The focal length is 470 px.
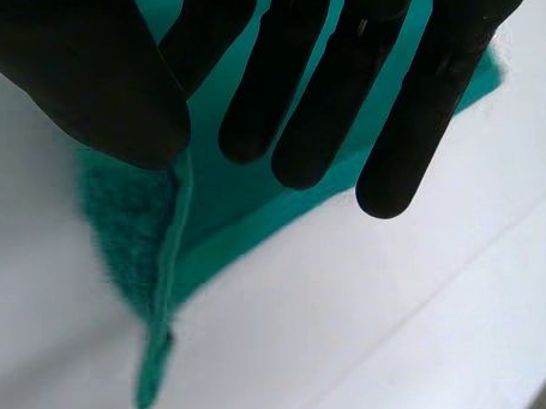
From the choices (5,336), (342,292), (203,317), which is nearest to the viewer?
(5,336)

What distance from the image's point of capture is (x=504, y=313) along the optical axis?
1.179 ft

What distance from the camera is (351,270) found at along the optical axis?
10.77 inches

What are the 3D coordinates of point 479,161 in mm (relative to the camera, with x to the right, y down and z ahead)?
(151, -32, 358)

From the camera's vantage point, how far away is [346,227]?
0.274 meters

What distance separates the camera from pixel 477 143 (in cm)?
35.8

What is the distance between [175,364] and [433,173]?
212 mm

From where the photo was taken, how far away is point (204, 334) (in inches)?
8.51

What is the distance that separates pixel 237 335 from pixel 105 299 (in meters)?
0.066

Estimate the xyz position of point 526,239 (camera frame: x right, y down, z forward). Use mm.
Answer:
(200, 28, 388)

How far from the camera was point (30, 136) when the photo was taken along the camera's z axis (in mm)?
181

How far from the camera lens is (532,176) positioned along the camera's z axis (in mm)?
402

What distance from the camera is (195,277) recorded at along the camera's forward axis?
215mm

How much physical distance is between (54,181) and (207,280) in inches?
3.16

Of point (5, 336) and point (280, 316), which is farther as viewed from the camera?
point (280, 316)

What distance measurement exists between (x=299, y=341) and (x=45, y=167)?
150mm

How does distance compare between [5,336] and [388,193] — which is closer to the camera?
[388,193]

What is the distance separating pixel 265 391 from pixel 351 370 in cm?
5.8

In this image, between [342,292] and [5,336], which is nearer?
[5,336]

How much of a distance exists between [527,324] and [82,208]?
34.4cm

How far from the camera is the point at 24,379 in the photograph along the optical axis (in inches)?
6.85

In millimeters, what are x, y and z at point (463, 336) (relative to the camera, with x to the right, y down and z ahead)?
(129, 90, 330)

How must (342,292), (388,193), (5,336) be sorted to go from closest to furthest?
(388,193) → (5,336) → (342,292)
